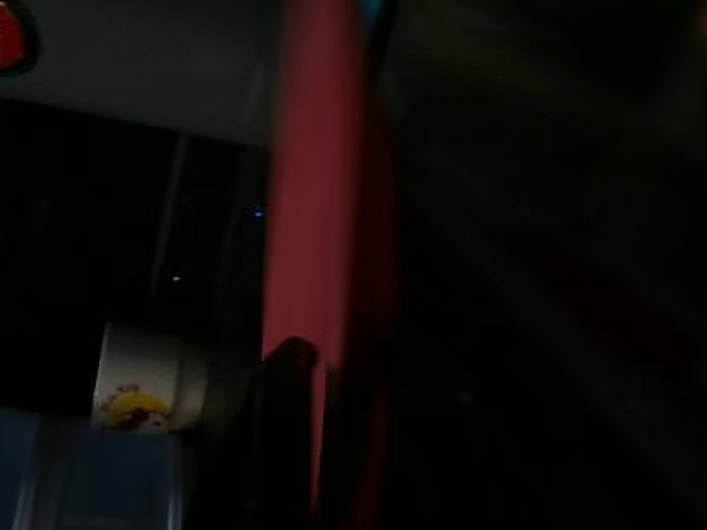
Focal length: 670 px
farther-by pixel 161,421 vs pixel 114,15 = 21.0 centimeters
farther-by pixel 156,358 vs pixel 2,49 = 21.8 centimeters
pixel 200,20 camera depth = 29.9 centimeters
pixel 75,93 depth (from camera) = 30.6 centimeters
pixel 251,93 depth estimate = 31.7 centimeters
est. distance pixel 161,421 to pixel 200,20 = 31.6 centimeters
